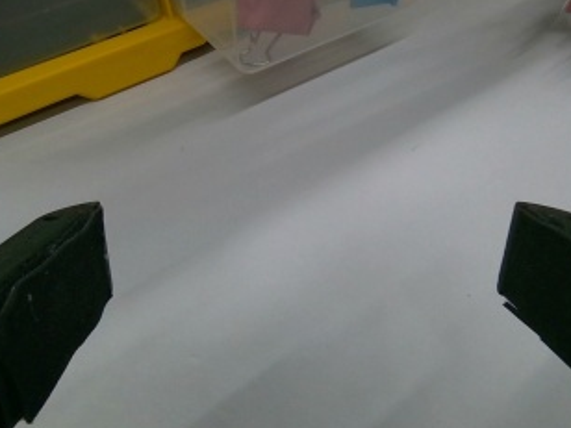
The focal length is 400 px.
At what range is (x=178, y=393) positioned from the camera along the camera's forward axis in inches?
4.87

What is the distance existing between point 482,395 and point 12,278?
0.409ft

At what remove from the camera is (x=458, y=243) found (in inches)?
6.04

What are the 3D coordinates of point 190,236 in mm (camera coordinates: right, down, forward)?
(-39, 9, 162)

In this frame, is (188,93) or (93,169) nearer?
(93,169)

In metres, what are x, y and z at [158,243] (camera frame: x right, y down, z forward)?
(-0.051, 0.012, 0.161)

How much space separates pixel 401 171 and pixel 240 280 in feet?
0.28

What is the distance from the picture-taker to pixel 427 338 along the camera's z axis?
0.430 feet

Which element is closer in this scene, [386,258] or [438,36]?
[386,258]

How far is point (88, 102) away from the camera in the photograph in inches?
8.95

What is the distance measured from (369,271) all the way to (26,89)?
0.642 ft

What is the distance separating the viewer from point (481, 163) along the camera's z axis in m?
0.18

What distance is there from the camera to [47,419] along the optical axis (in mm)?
120

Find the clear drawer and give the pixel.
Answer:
(291, 28)

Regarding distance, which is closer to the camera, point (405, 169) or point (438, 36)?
point (405, 169)

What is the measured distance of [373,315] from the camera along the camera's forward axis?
13.7cm

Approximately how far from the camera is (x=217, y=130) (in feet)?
0.67

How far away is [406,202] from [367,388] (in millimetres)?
77
